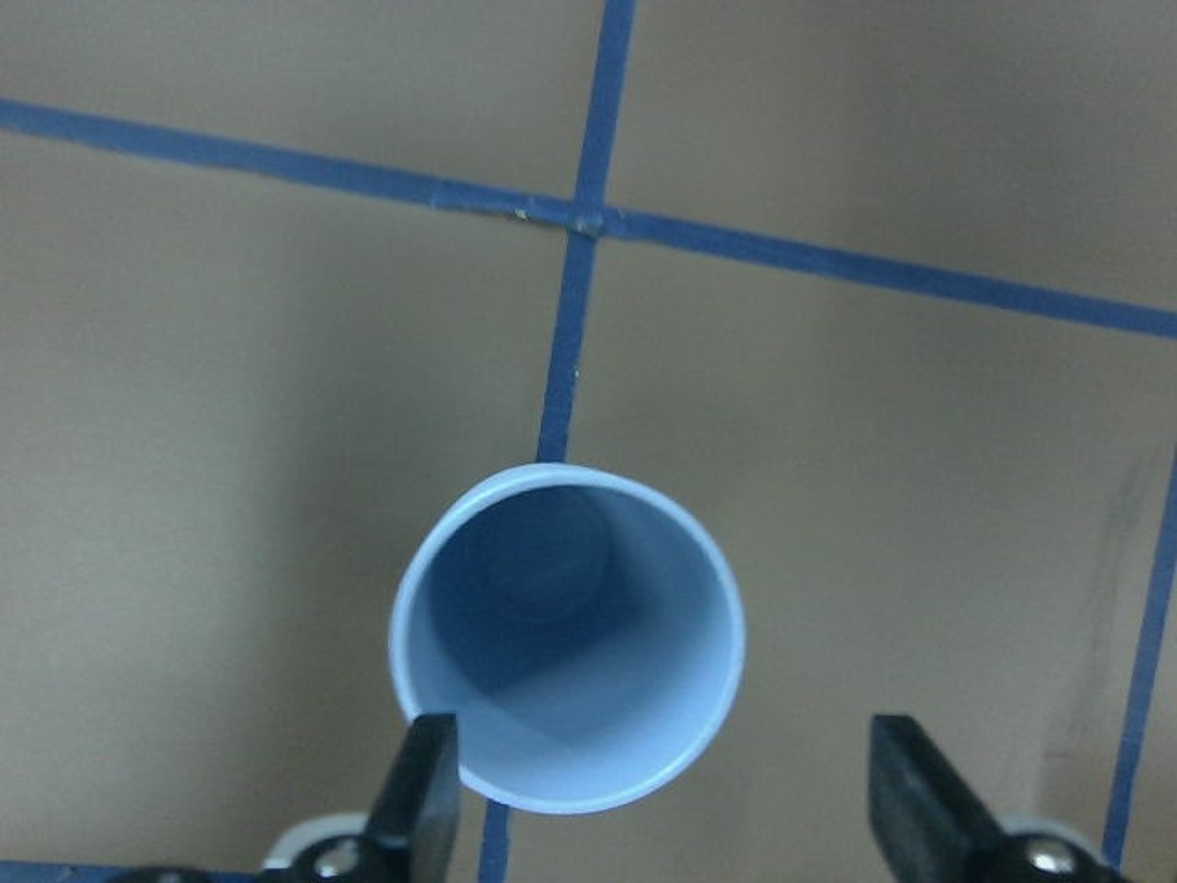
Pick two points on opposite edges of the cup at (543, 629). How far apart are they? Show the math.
True span: about 8.1 cm
Edge pixels: (410, 563), (723, 719)
Span in the image = sqrt((723 - 410)^2 + (719 - 563)^2) = 350 px
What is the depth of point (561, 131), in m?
0.284
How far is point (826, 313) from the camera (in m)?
0.302
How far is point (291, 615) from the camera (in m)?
0.285
